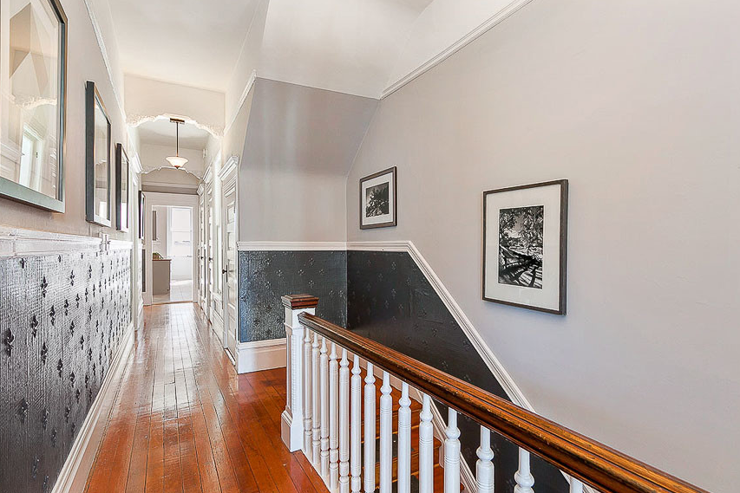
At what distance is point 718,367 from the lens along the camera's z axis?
125 cm

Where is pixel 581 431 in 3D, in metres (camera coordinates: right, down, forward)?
(0.91, 0.80, 1.66)

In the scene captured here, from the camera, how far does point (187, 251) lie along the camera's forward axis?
12.8 metres

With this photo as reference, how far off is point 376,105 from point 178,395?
113 inches

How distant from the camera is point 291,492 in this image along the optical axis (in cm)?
193

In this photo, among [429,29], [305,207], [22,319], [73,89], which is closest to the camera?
[22,319]

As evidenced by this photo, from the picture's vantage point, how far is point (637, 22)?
1489mm

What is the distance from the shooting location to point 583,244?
1.67 metres

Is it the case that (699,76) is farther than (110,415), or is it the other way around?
(110,415)

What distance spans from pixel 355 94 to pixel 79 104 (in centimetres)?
191

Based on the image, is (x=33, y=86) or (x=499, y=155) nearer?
(x=33, y=86)

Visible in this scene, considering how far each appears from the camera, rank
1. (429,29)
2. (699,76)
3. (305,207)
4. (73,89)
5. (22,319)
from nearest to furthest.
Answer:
(22,319) < (699,76) < (73,89) < (429,29) < (305,207)

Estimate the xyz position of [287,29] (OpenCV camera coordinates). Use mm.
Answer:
(-559, -1471, 2648)

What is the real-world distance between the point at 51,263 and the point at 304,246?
8.32 ft

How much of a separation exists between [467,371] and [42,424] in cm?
196

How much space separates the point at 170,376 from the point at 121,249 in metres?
1.22

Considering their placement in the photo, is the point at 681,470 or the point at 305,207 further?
the point at 305,207

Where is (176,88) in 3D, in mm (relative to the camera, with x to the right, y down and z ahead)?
(-2030, -1657, 4094)

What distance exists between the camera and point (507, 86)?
204 cm

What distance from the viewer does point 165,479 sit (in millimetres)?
2015

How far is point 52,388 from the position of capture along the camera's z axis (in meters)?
1.39

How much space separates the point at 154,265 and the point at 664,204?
9349mm

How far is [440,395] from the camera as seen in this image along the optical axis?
1125 mm
